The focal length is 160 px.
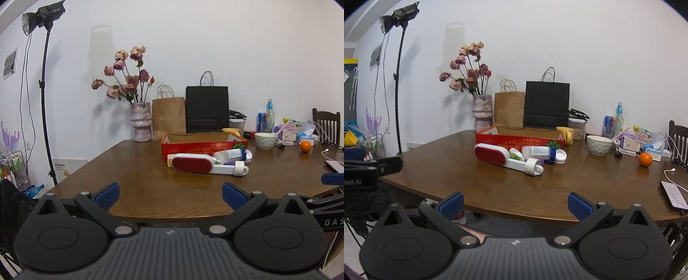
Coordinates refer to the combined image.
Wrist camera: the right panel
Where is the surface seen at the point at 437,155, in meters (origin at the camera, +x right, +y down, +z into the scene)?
(-0.300, 0.002, 0.555)

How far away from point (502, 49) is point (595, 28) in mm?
669

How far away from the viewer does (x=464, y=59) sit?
0.763 m

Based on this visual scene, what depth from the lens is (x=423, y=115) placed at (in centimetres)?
121.2

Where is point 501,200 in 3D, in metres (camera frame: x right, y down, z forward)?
(-0.031, 0.091, 0.315)

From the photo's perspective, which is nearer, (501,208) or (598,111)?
(501,208)

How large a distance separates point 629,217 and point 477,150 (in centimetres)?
47.5

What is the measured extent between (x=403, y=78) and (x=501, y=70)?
1068 mm

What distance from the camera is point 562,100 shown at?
2.729 ft

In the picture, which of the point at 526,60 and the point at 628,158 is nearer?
the point at 628,158

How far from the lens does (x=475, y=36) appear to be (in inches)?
36.10

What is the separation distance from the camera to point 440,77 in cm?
88.5

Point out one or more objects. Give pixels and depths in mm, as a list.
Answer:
- loose white cap (561, 157): 515 mm
- white bowl (599, 145): 593 mm
- lint brush (507, 159): 454 mm
- orange (645, 159): 485 mm
- white bottle (536, 152): 486 mm

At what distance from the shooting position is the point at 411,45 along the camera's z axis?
103.5 cm

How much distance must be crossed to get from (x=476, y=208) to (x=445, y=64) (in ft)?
3.962

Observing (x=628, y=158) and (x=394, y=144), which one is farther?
(x=394, y=144)

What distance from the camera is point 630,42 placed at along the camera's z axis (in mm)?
673

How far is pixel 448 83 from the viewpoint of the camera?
1.074 m
